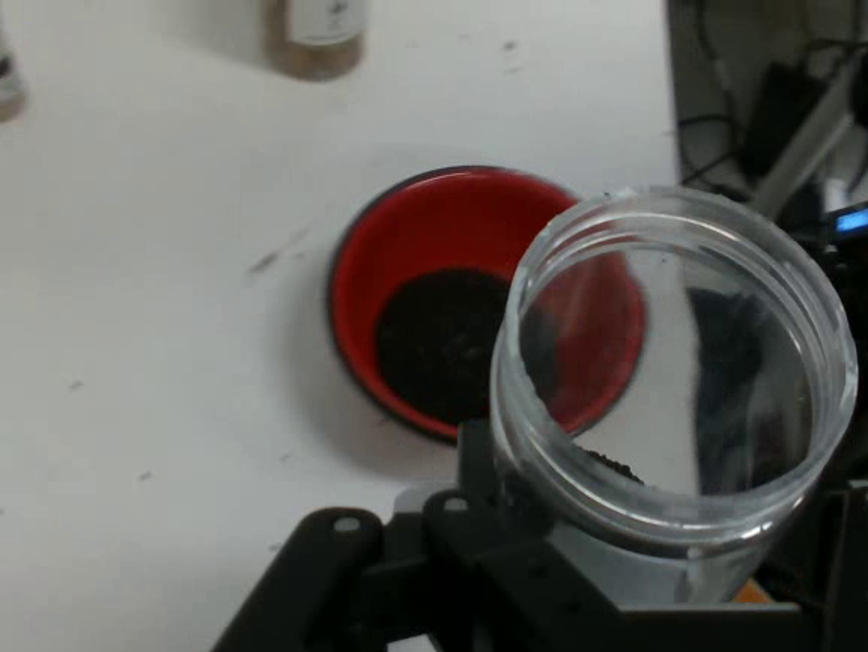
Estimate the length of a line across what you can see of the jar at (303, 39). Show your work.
Real span ≈ 5.6 cm
Endpoints: (265, 39), (363, 39)
Span in pixels = 363 − 265 = 98 px
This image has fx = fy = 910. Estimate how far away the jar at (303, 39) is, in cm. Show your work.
Depth = focal length × real span / span in pixels = 910 × 5.6 / 98 = 52.0 cm
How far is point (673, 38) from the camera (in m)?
1.330
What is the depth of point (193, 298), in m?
0.469
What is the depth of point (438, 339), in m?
0.460
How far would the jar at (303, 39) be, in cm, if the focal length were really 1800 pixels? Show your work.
Depth = focal length × real span / span in pixels = 1800 × 5.6 / 98 = 102.9 cm
